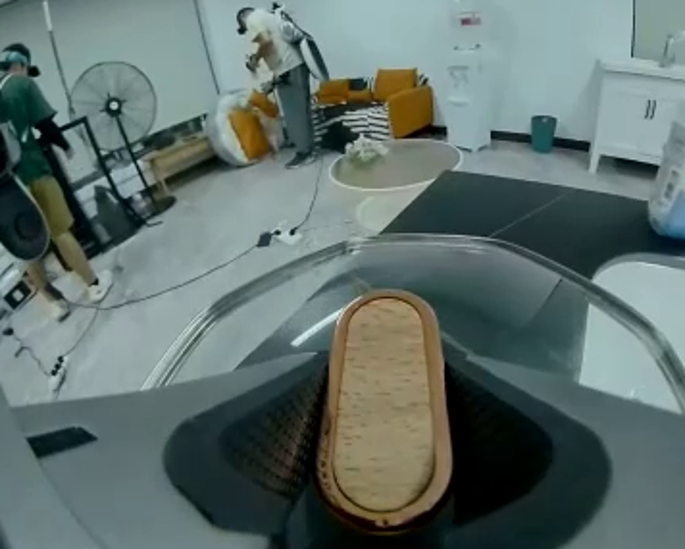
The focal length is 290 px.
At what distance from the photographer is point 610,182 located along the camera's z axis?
1371mm

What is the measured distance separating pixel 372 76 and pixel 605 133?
2419 millimetres

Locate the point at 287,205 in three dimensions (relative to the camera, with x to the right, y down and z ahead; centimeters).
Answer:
(-42.4, -51.1, 215.4)

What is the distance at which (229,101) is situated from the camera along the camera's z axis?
2.865 metres

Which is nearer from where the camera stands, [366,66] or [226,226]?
[226,226]

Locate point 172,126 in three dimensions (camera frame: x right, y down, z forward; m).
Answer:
(-2.177, -1.707, 3.093)

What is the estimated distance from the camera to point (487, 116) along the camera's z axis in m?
2.048

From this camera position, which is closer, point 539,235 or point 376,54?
point 539,235

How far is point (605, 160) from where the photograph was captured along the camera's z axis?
1.562 meters

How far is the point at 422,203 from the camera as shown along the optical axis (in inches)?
11.82

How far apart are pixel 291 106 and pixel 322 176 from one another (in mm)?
707

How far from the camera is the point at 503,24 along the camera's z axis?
1543 mm

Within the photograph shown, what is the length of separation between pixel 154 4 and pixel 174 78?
915mm

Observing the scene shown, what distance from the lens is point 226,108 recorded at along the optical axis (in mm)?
2870

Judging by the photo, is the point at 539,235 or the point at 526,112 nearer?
the point at 539,235

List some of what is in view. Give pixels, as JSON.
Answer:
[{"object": "wooden knob", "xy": [385, 405]}]

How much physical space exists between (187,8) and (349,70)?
2.204m

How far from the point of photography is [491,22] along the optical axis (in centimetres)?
158.8
